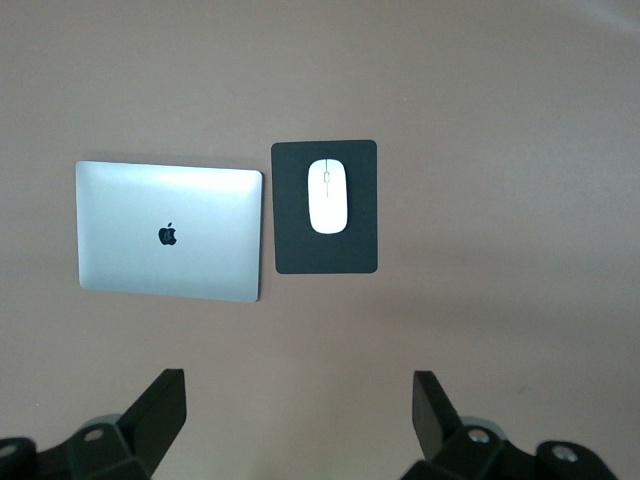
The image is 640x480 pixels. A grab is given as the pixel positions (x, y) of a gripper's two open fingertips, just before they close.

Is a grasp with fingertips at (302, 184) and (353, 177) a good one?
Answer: Yes

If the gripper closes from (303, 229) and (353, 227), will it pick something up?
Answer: No

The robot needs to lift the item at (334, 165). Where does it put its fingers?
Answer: [[303, 196], [351, 196]]

